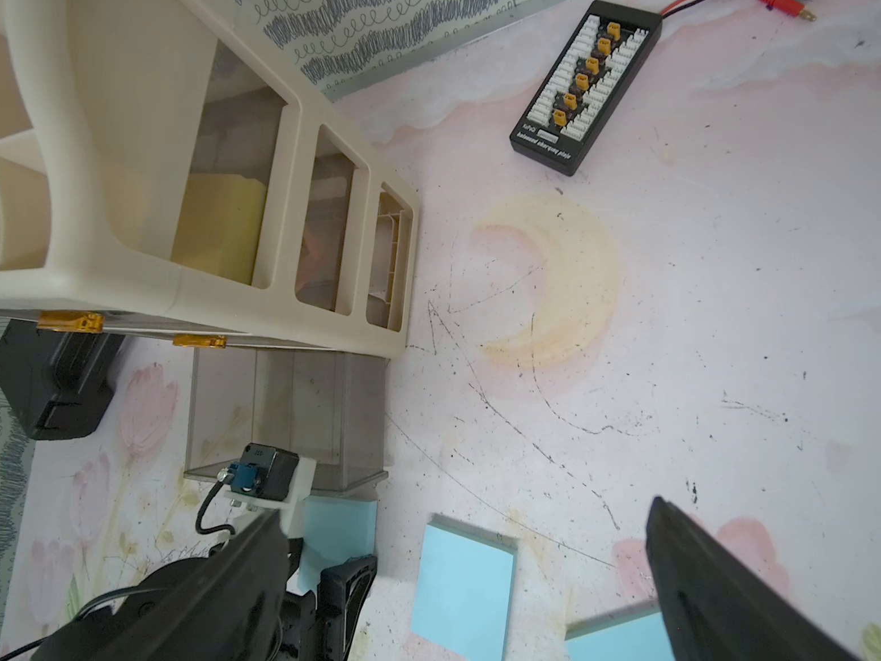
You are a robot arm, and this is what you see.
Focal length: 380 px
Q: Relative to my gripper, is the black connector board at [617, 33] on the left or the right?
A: Right
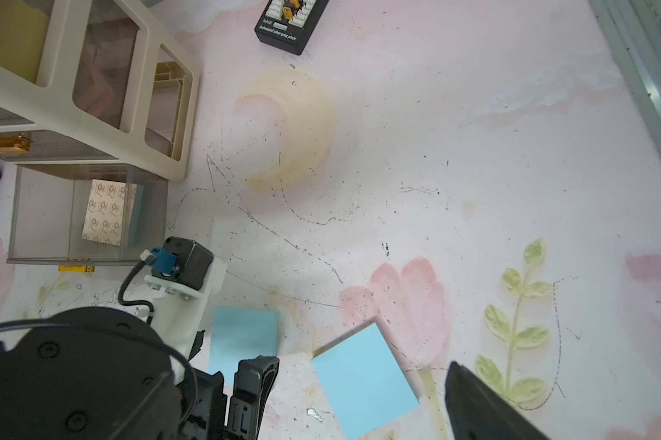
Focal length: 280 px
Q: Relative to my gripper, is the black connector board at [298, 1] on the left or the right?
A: Left
